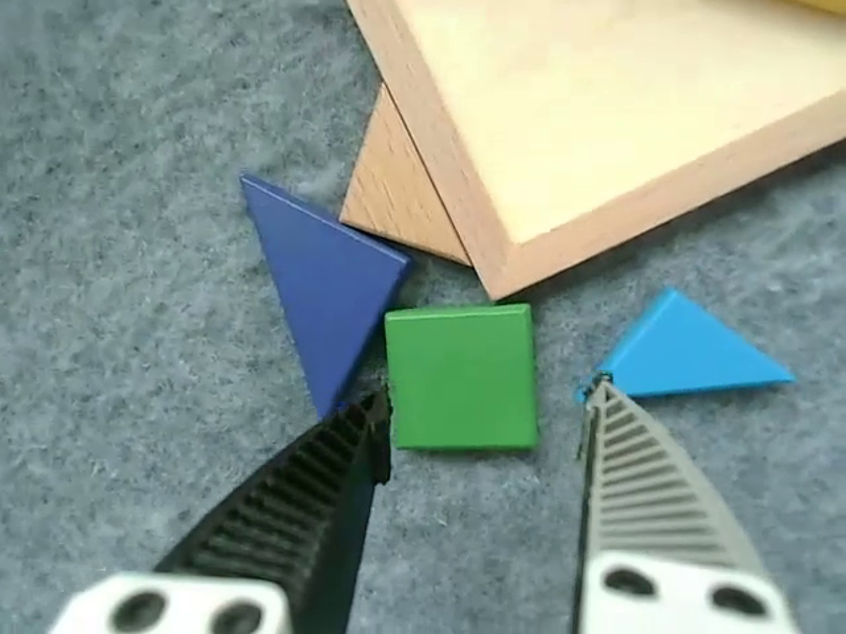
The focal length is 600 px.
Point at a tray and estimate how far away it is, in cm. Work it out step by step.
Location: (430, 120)
Edge pixels: (362, 149), (818, 149)
Apparent span = 818 - 362 = 456 px
Physical span ≈ 10.0 cm
Distance = focal length * physical span / apparent span = 600 * 10.0 / 456 = 13.2 cm
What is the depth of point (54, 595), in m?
0.179
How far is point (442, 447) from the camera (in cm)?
14.6
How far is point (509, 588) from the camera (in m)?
0.156
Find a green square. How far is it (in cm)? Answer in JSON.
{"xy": [463, 377], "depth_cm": 14.2}
